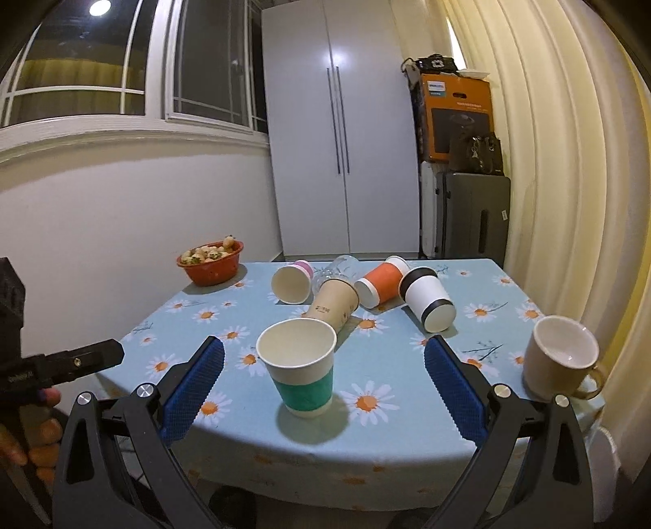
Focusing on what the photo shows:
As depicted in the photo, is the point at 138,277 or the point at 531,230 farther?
the point at 531,230

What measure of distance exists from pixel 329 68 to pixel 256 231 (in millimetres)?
1253

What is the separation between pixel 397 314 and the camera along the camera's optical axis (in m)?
0.402

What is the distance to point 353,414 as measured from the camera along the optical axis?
9.12 inches

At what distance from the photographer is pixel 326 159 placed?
1.579m

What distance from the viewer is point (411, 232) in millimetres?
1659

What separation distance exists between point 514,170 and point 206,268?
1.356 meters

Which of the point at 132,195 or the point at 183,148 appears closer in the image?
the point at 132,195

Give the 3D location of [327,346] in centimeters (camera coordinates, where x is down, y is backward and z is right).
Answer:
(7.2, -23.1, 0.5)

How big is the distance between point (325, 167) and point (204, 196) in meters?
0.883

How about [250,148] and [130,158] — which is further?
[250,148]

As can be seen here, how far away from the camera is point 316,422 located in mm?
227

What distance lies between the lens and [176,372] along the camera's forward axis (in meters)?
0.077

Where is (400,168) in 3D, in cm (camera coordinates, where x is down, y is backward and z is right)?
(-67.6, -150.5, 51.6)

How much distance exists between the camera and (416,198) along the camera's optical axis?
61.44 inches

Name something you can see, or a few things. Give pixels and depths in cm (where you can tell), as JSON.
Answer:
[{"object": "teal-and-white paper cup", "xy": [301, 366], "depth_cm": 19.1}, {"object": "blue daisy cloth", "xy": [407, 407], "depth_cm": 22.8}, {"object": "clear glass", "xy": [340, 267]}, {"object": "beige mug", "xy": [560, 358]}]

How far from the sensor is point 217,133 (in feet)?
3.401

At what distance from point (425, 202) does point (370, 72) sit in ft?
3.221
